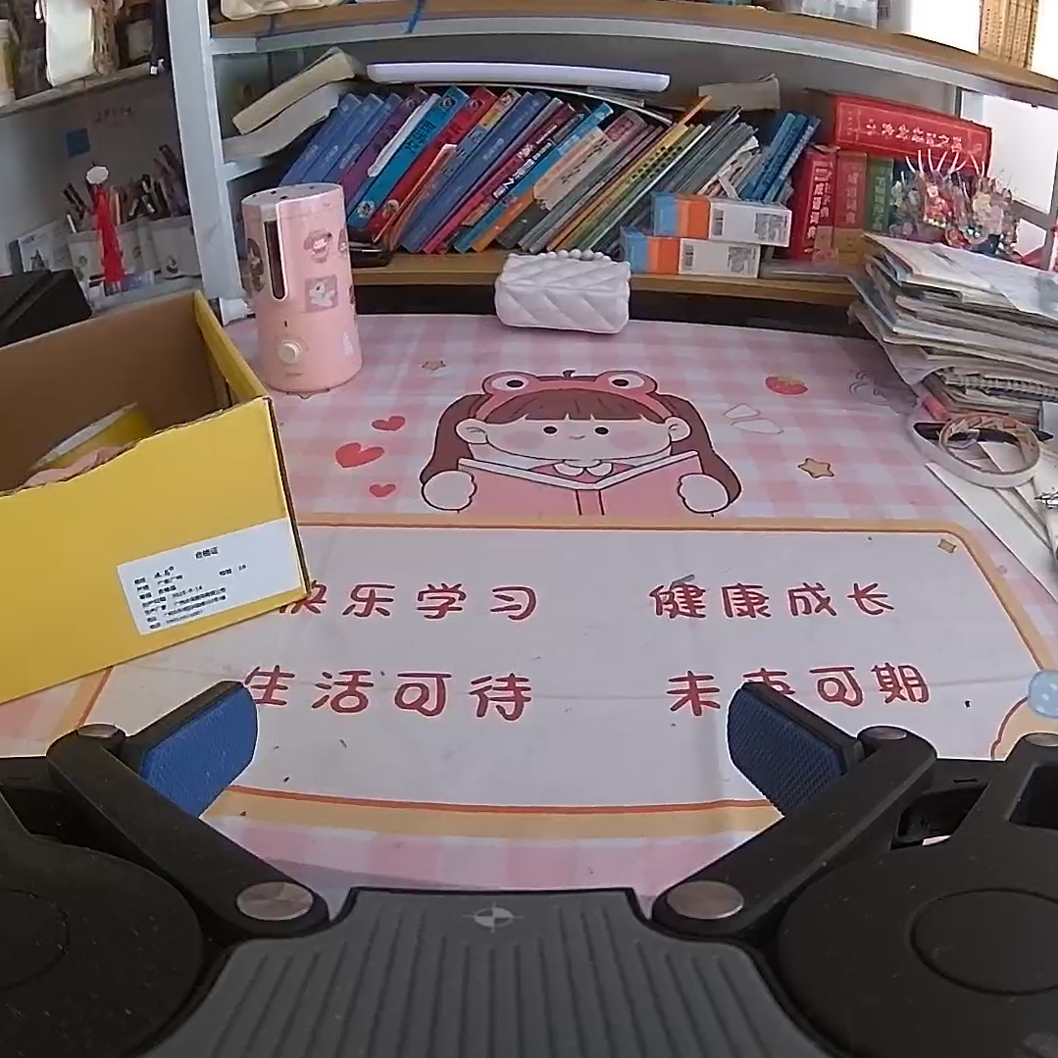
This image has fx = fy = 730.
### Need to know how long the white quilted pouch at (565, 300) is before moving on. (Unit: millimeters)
I'd guess 121 millimeters.

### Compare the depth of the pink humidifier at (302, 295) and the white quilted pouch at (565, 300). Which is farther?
I'd go with the white quilted pouch.

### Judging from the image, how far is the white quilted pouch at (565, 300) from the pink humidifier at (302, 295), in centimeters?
roughly 23.8 centimeters

